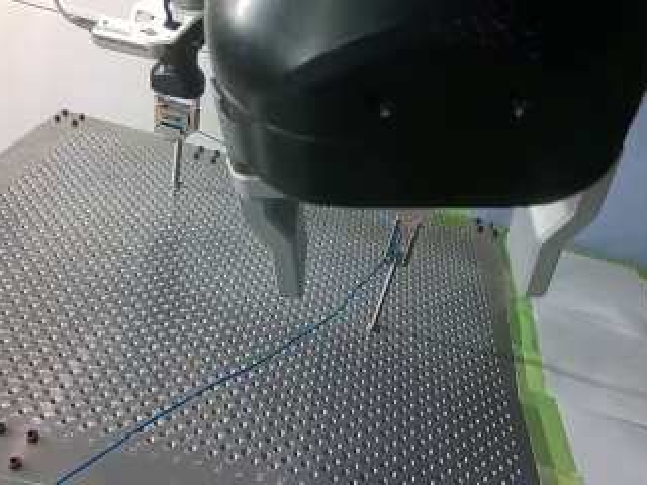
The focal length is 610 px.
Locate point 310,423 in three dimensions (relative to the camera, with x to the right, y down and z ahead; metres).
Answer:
(-0.014, 0.192, 0.648)

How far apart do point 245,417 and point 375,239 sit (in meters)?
0.44

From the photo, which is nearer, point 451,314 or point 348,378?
point 348,378

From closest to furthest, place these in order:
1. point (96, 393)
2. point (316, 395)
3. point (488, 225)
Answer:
point (96, 393), point (316, 395), point (488, 225)

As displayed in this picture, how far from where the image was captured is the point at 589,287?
1043 millimetres

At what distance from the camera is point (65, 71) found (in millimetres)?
1571

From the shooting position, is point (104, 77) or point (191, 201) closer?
point (191, 201)

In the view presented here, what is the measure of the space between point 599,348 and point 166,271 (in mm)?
640

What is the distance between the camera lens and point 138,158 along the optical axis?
1049 mm

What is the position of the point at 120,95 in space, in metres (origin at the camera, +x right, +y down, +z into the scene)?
(-0.505, -0.365, 1.588)

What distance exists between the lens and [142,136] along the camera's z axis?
1.12 m

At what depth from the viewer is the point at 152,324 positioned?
724 mm

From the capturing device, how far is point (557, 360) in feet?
2.76

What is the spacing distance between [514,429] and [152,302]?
45.7 cm

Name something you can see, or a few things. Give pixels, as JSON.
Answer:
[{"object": "cable", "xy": [261, 358]}, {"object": "clip", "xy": [387, 277]}]

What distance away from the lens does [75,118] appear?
1120 mm

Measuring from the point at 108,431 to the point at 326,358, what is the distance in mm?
257

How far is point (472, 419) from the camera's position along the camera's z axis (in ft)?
2.31
